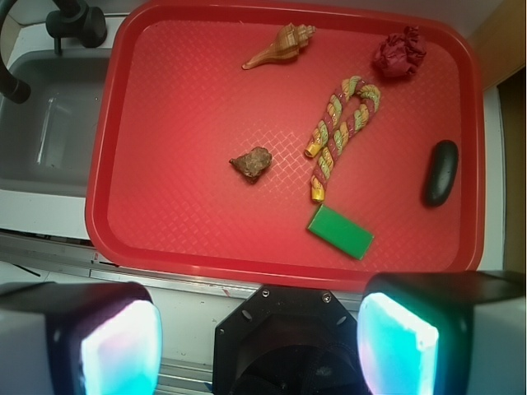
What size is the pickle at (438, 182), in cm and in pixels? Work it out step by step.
True span ≈ 7.0 cm
Opposite edges: (433, 207), (449, 140)
Span in pixels = sqrt((449 - 433)^2 + (207 - 140)^2) = 69 px
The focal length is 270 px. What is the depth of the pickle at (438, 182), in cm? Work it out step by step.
Depth = focal length * true span / span in pixels = 270 * 7.0 / 69 = 27.4 cm
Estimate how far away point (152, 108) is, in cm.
29.6
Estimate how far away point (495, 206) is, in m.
0.27
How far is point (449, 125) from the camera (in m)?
0.28
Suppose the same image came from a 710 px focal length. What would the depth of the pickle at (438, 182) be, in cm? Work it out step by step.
Depth = focal length * true span / span in pixels = 710 * 7.0 / 69 = 72.0 cm
